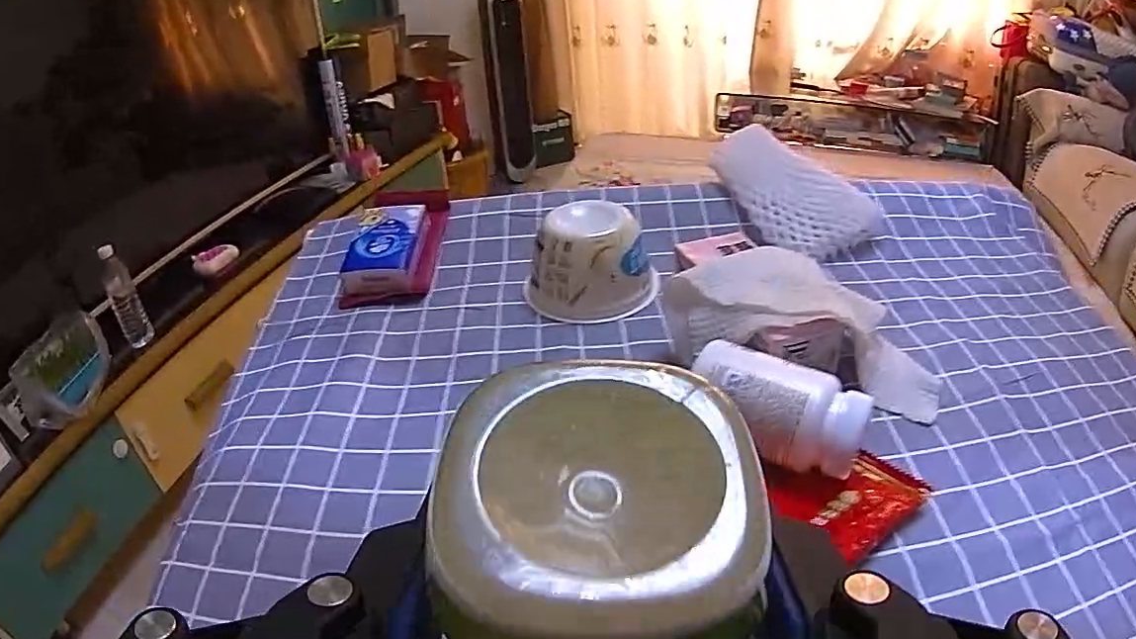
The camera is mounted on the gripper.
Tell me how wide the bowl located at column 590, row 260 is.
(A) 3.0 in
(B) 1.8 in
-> A
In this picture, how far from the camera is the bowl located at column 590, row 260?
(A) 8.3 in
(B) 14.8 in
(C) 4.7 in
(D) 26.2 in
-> B
